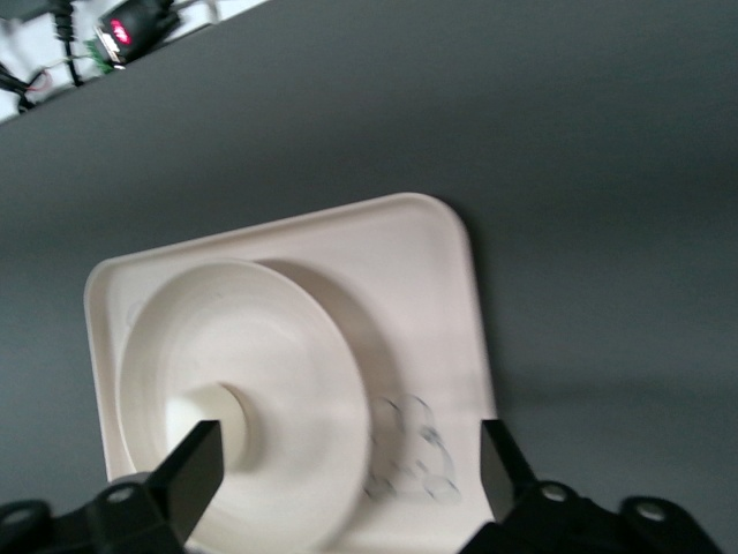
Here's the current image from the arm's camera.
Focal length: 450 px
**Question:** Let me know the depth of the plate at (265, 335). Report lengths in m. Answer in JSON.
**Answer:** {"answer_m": 0.309}

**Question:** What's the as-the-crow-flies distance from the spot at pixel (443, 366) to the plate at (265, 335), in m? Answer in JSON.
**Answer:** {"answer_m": 0.124}

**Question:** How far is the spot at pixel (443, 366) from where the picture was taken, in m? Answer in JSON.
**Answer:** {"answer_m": 0.268}

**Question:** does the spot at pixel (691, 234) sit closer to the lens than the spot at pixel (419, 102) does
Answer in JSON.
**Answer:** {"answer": true}

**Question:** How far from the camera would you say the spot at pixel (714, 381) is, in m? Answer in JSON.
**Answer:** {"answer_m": 0.226}

